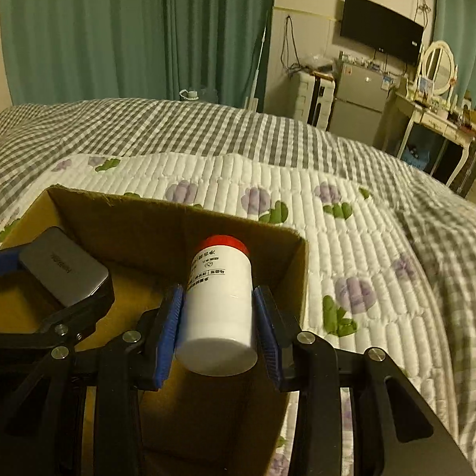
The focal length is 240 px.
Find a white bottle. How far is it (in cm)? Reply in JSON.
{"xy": [215, 337], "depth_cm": 8.4}
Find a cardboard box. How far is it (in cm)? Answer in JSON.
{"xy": [202, 425], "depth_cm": 15.3}
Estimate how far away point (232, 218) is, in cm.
15.9
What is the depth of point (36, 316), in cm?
17.4
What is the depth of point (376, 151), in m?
0.433
